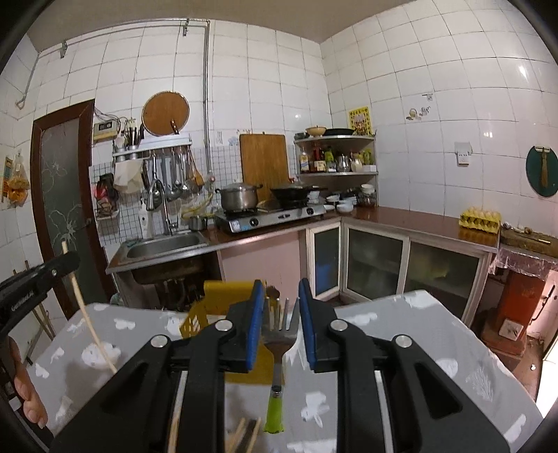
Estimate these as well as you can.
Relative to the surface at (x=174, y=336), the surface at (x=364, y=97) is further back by 125.1 cm.
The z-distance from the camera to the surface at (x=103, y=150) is 106.7 cm.
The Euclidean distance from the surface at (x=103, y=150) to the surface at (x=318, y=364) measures 172.4 cm.
